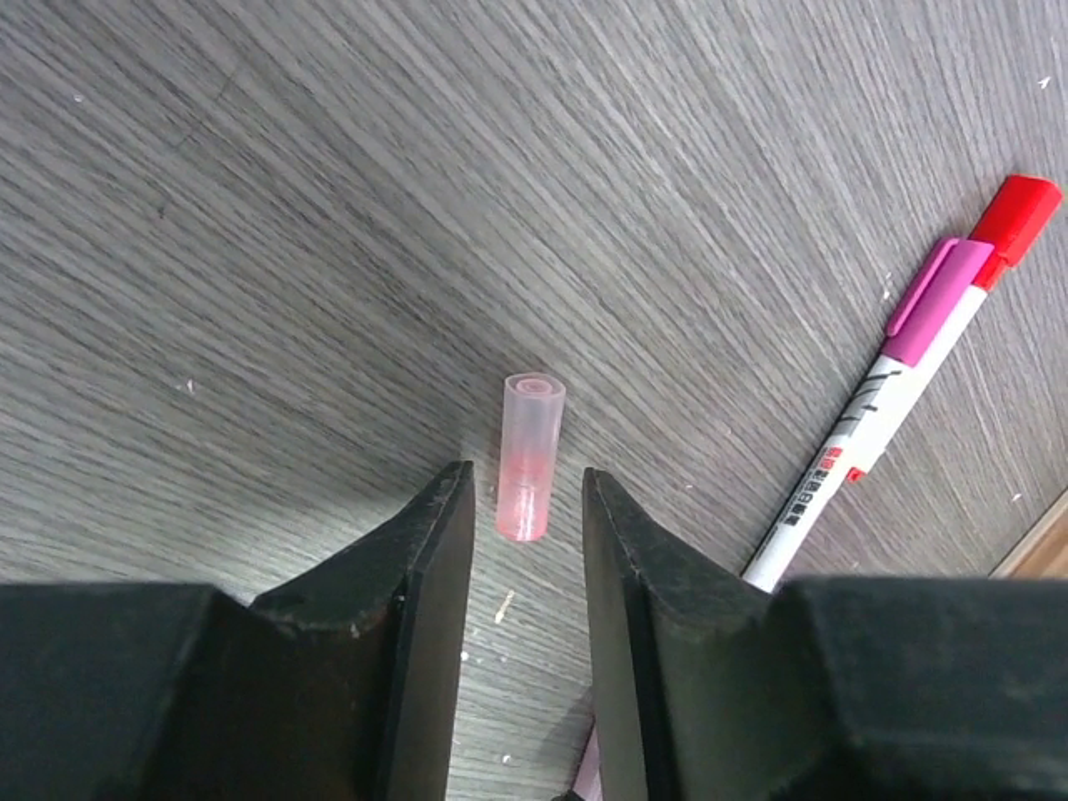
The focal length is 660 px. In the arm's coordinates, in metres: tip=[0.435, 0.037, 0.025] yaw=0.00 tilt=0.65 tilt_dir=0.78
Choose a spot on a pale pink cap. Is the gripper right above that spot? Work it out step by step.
Pale pink cap: pixel (531, 392)
Going straight down, the gripper lands at: (524, 477)
Offset right in the image ≈ 0.002 m
Offset up in the image ≈ 0.021 m
Image right, in the arm's axes = (cos(yaw), sin(yaw)) = (cos(0.00), sin(0.00)) = (1.000, 0.000)
Image up, in the arm's axes = (-sin(yaw), cos(yaw)) = (0.000, 1.000)
Move = offset right × image right + offset up × image up = 0.002 × (1.000, 0.000) + 0.021 × (0.000, 1.000) = (0.002, 0.021) m
New position = tip + move = (0.435, 0.037) + (0.002, 0.021) = (0.437, 0.058) m
Distance to move = √(0.002² + 0.021²) = 0.021 m
Lined up (within 0.02 m)? 0.021 ≥ 0.02, so no
